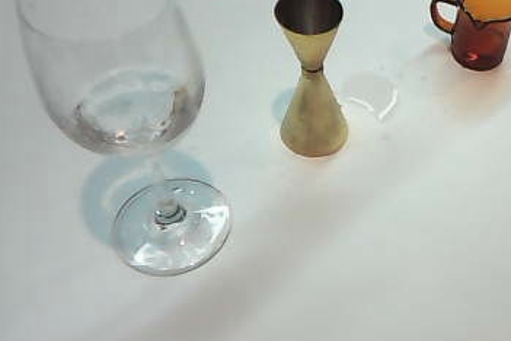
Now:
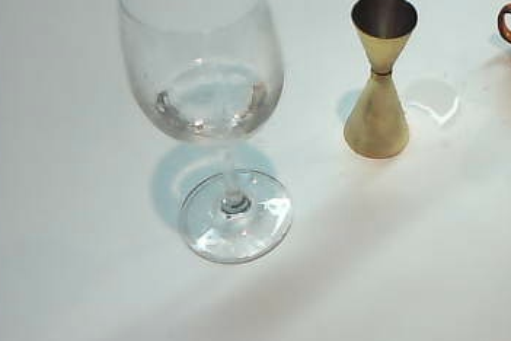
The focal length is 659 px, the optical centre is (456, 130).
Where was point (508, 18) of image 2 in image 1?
[441, 6]
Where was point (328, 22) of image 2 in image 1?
[253, 22]
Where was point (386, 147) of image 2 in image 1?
[325, 145]
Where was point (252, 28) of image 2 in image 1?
[164, 32]
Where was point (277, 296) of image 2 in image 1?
[221, 304]
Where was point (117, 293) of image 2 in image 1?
[52, 316]
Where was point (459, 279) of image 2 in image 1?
[407, 270]
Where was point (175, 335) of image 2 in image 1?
out of view
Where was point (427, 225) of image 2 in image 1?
[371, 219]
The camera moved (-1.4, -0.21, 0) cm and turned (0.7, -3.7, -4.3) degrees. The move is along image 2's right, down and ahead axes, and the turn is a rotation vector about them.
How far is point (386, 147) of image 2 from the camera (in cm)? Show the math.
Match in image 1: (325, 145)
Lens distortion: small
With the camera's turn undone = (325, 145) rotated by (-0.7, 3.7, 4.3) degrees = (368, 145)
Parallax in x = 368 - 386 = -18 px
Pixels from centre = 368 - 456 = -88 px
Depth = (focal length × move right - pixels from centre × move ahead) / parallax = (659 × (-1.4) - (-88) × 0) / (-18) = (-922.6 - 0) / (-18) = -922.6 / (-18) = 51.3 cm
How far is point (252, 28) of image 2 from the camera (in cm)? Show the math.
Match in image 1: (164, 32)
Lens distortion: small
With the camera's turn undone = (164, 32) rotated by (-0.7, 3.7, 4.3) degrees = (222, 23)
Parallax in x = 222 - 252 = -30 px
Pixels from centre = 222 - 456 = -234 px
Depth = (focal length × move right - pixels from centre × move ahead) / parallax = (659 × (-1.4) - (-234) × 0) / (-30) = (-922.6 - 0) / (-30) = -922.6 / (-30) = 30.8 cm
